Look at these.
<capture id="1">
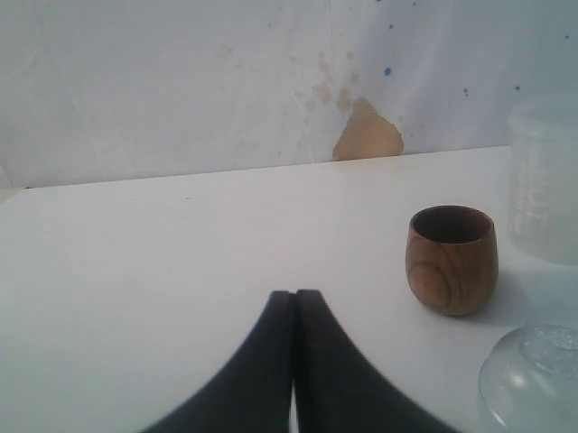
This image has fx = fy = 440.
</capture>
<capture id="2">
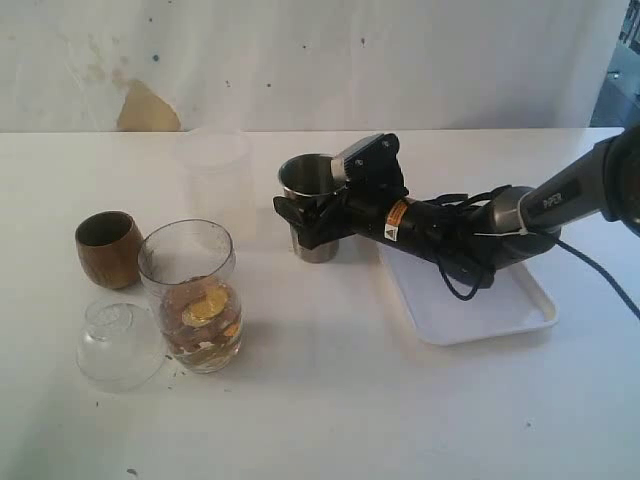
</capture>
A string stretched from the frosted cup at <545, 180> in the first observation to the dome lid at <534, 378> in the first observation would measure 0.179 m.
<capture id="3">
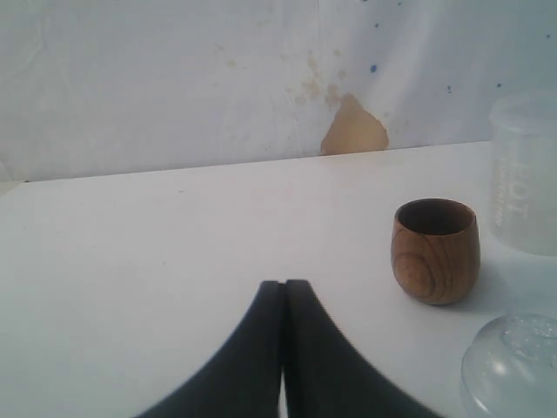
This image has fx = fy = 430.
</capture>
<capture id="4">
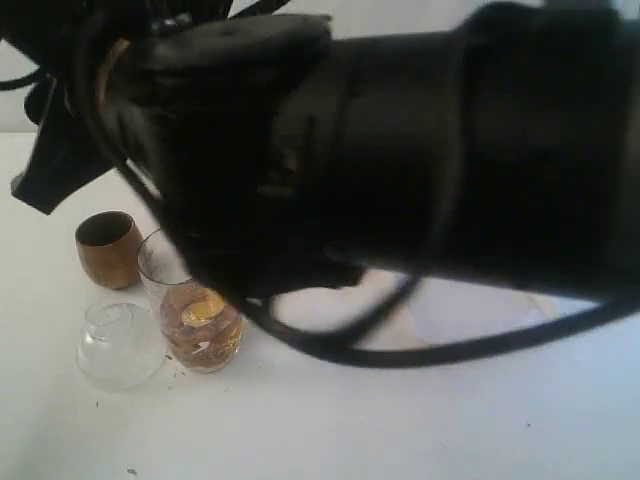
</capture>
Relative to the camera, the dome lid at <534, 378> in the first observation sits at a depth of 0.306 m.
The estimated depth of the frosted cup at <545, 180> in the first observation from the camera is 0.401 m.
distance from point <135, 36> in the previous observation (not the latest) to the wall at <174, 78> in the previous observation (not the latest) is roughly 0.083 m
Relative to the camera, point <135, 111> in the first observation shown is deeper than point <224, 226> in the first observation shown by 0.149 m.
